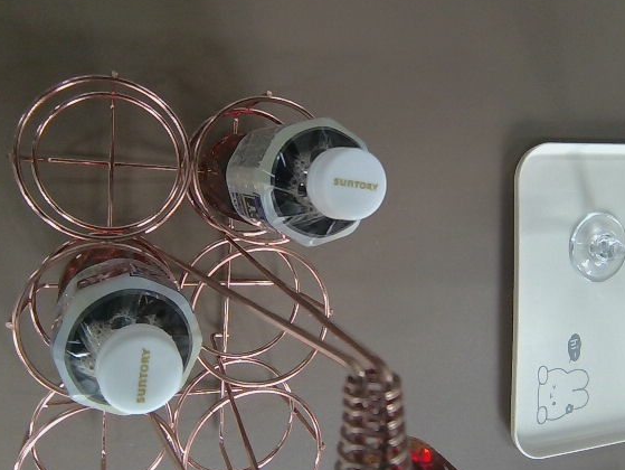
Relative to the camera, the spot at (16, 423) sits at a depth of 15.4 inches.
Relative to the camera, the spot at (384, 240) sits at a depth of 18.1 inches.
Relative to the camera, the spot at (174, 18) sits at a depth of 15.8 inches.
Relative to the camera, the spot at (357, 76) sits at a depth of 17.4 inches.
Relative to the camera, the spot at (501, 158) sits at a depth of 19.1 inches.
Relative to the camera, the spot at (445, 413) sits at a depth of 19.3 inches.
